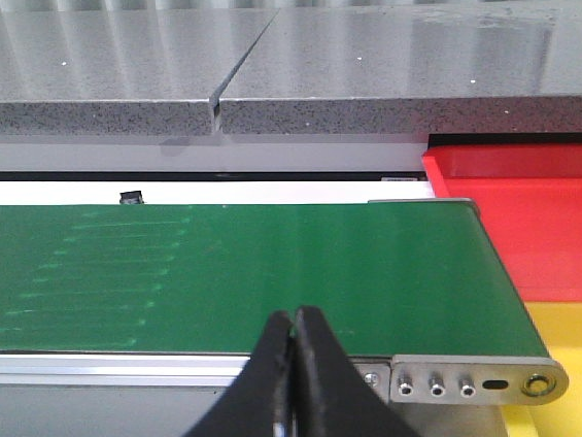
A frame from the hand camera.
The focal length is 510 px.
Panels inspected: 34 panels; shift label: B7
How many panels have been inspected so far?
So far, 34 panels have been inspected.
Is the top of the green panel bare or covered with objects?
The top of the green panel is bare.
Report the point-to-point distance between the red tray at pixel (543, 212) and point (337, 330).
About 31.6 centimetres.
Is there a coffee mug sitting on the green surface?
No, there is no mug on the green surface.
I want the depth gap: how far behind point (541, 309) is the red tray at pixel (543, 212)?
About 15.3 centimetres.
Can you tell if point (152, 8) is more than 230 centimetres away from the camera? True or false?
False.
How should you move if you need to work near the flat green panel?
Slowly, without scraping its surface.
